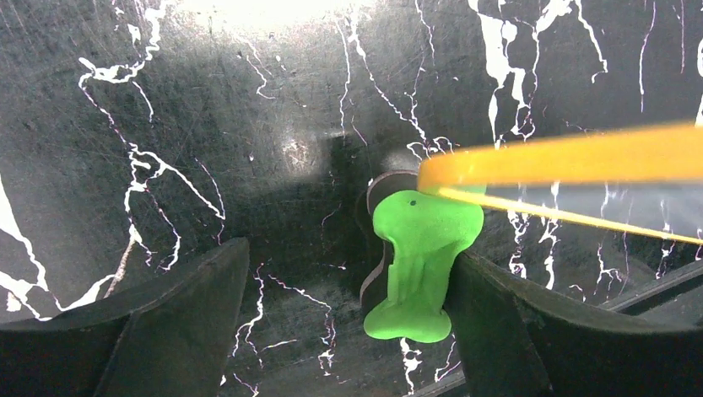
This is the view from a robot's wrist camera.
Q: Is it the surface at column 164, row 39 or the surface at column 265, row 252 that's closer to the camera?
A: the surface at column 164, row 39
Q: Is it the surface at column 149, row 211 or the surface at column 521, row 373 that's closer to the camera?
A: the surface at column 521, row 373
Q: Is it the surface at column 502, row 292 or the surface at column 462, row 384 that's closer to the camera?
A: the surface at column 502, row 292
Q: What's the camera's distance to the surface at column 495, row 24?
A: about 15.4 centimetres
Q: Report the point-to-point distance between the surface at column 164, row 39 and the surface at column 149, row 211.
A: about 6.1 centimetres
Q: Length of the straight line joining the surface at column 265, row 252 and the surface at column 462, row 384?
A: about 16.2 centimetres
